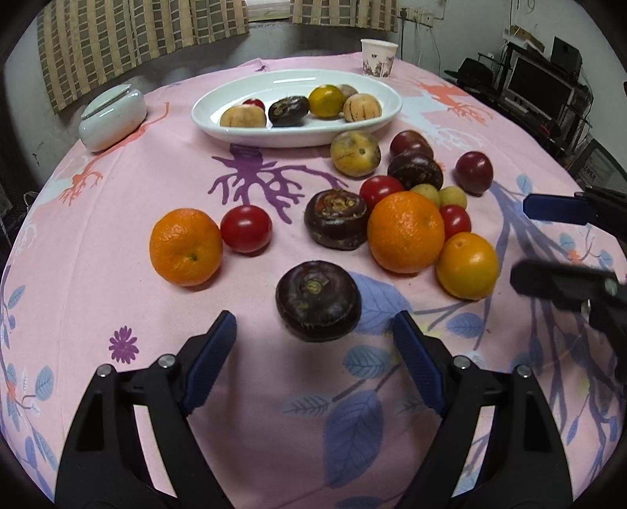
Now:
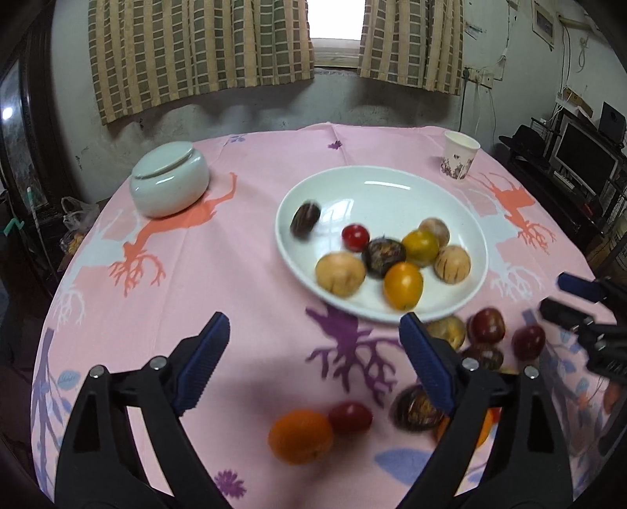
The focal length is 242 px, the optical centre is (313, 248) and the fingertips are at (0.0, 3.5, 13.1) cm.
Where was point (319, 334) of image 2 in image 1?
[222, 169]
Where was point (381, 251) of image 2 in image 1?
[283, 103]
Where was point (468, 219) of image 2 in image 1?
[382, 88]
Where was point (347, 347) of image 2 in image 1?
[249, 175]
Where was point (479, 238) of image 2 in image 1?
[392, 96]
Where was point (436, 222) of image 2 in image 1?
[343, 86]
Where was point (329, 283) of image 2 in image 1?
[228, 120]
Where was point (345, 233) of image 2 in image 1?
[250, 100]
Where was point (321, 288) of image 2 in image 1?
[221, 126]
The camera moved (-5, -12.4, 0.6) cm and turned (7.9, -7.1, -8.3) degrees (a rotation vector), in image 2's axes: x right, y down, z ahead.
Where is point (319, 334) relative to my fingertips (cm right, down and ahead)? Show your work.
Match in image 1: (222, 169)
Lens distortion: too large to triangulate
Depth ≈ 20.0 cm
Right of the camera ≈ 0.6 cm
Down from the camera ≈ 7.5 cm
From the fingertips = (right, down, depth) − fingertips = (0.6, 7.5, 20.0) − (0.0, 3.5, 13.1) = (0.6, 4.0, 6.9) cm
Between the fingers? no
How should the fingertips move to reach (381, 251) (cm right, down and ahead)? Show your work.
Match in image 1: (283, 103)
Lens distortion: too large to triangulate
Depth ≈ 23.1 cm
Right of the camera ≈ 6.7 cm
Down from the camera ≈ 0.3 cm
From the fingertips = (right, down, depth) − fingertips = (6.7, 0.3, 23.1) − (0.0, 3.5, 13.1) = (6.7, -3.2, 10.0) cm
Between the fingers? no
